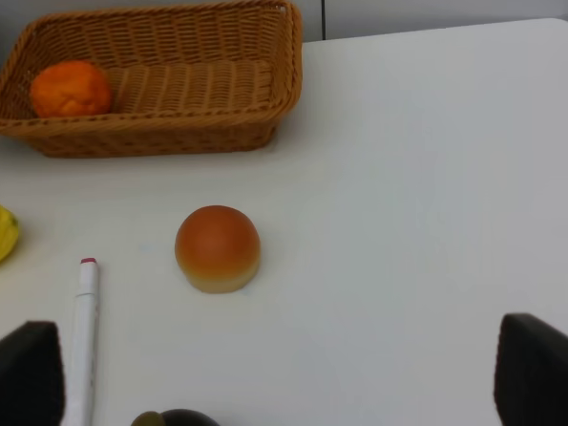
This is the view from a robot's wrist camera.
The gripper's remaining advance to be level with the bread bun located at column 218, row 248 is 264 mm.
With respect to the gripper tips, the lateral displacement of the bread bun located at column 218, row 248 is 27 mm to the left.
